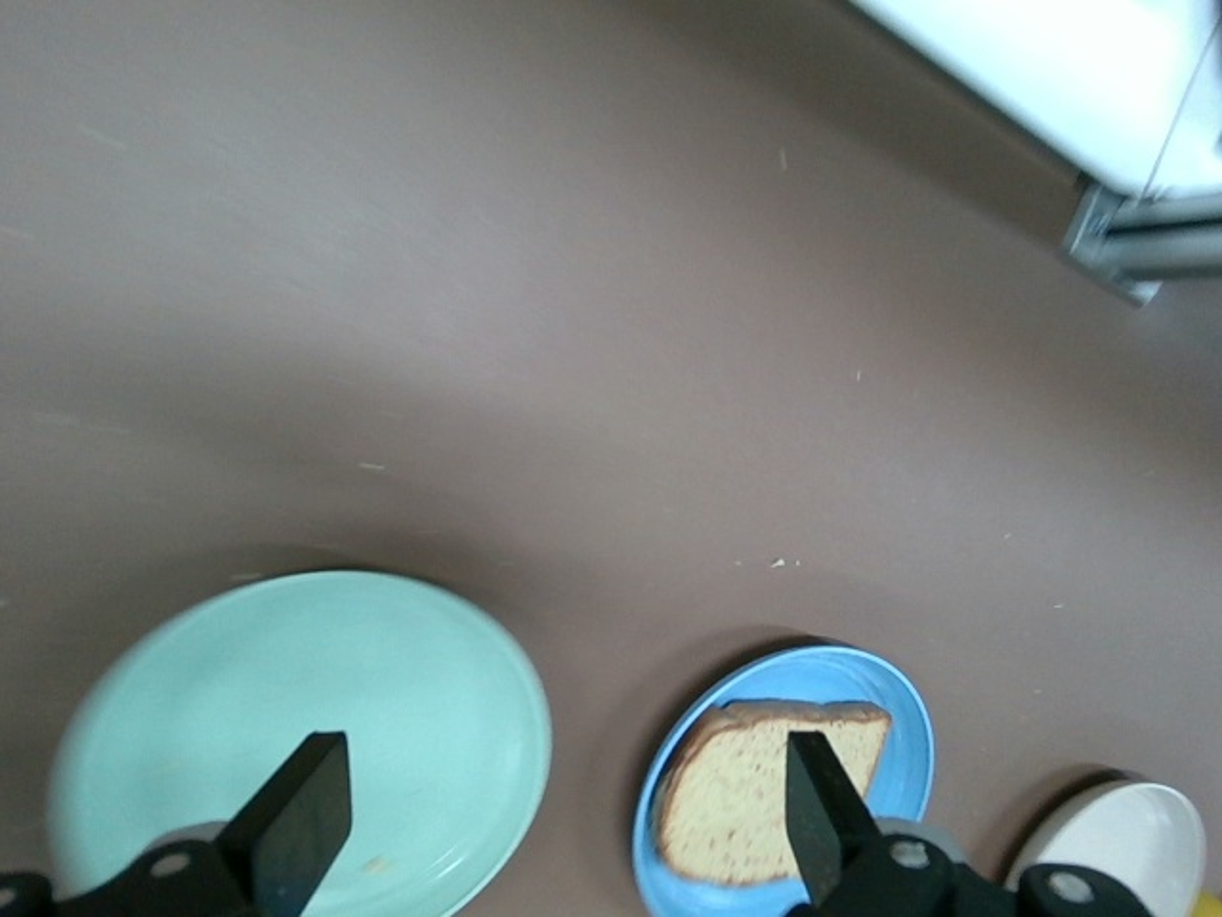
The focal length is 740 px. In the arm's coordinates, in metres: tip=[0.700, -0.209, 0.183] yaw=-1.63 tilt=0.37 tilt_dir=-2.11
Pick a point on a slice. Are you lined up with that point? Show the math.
Slice: at (718, 810)
Going straight down, the gripper lands at: (454, 502)
Gap right in the image ≈ 0.122 m
Gap up in the image ≈ -0.182 m
Image right, in the arm's axes = (cos(yaw), sin(yaw)) = (cos(-1.63), sin(-1.63)) = (-0.059, -0.998)
Image up, in the arm's axes = (-sin(yaw), cos(yaw)) = (0.998, -0.059)
Move = gap right · image right + gap up · image up = 0.122 · (-0.059, -0.998) + (-0.182) · (0.998, -0.059) = (-0.189, -0.111) m
Goal = tip + move = (0.700, -0.209) + (-0.189, -0.111) = (0.511, -0.320) m
Distance to move = √((-0.189)² + (-0.111)²) = 0.219 m
Lined up (within 0.02 m)? 0.219 ≥ 0.02, so no
